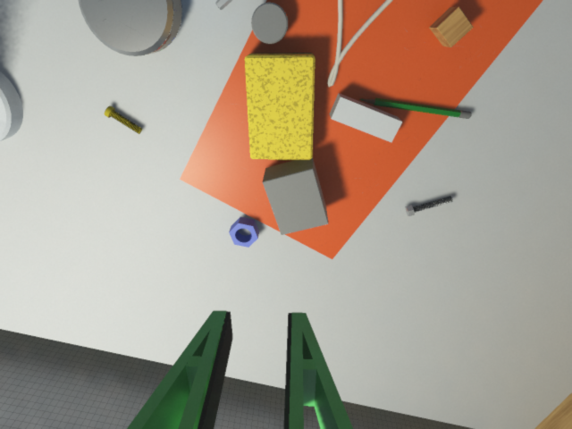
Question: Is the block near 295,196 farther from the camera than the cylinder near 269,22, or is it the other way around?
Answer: The block.

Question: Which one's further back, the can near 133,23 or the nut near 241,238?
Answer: The nut.

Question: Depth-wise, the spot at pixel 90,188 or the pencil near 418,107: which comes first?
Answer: The pencil near 418,107.

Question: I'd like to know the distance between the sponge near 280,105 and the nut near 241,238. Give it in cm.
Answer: ~18.1 cm.

